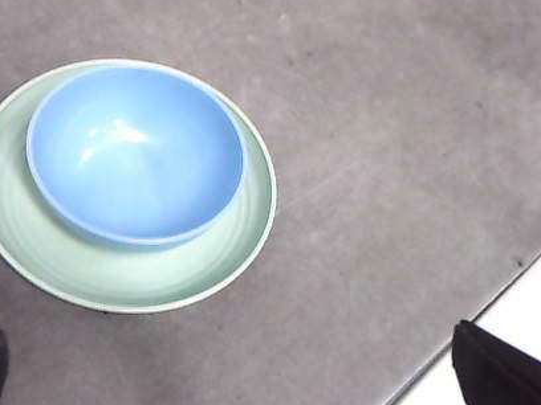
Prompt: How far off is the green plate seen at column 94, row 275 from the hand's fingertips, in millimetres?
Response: 272 mm

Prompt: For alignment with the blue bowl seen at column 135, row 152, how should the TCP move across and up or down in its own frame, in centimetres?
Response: Left 7.1 cm, down 5.2 cm

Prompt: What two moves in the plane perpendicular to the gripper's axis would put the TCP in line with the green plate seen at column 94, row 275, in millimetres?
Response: Left 88 mm, down 109 mm

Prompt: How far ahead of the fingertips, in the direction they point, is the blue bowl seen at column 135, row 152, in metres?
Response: 0.314 m

